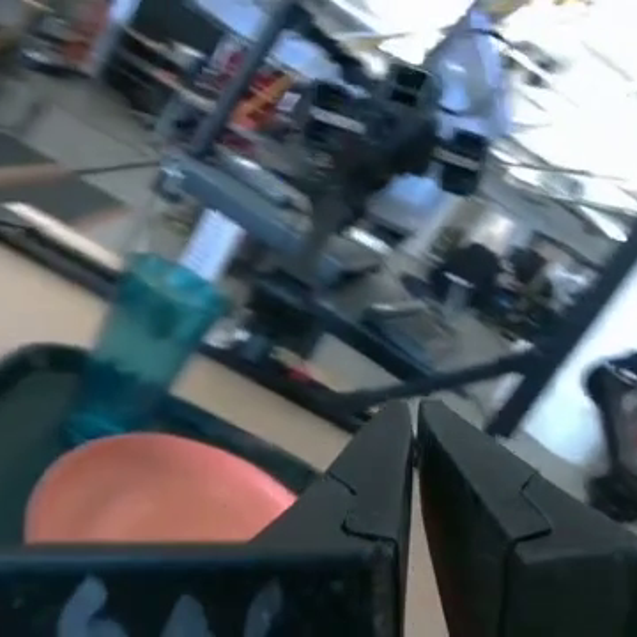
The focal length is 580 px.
**Give the horizontal offset in the image from the fingertips to the cup at (147, 345).**
19.0cm left

**Where in the image do you see the plate, and how far from the camera (in cm)?**
(154, 487), 45.1cm

